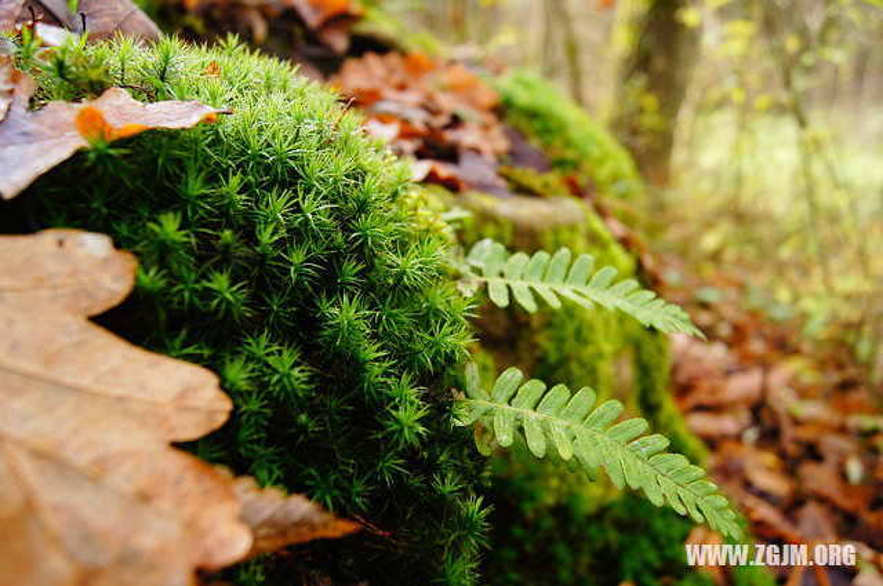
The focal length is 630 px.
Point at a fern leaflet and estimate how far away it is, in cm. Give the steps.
Position in the image: (593, 441)
Edge pixels: (467, 386), (740, 530)
Apparent span = √((740 − 467)² + (530 − 386)²) = 309 px
Actual span ≈ 9.5 cm
Distance from the camera = focal length × actual span / apparent span = 630 × 9.5 / 309 = 19.4 cm
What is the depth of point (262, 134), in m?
0.186
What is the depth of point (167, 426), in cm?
14.2
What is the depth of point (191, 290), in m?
0.163
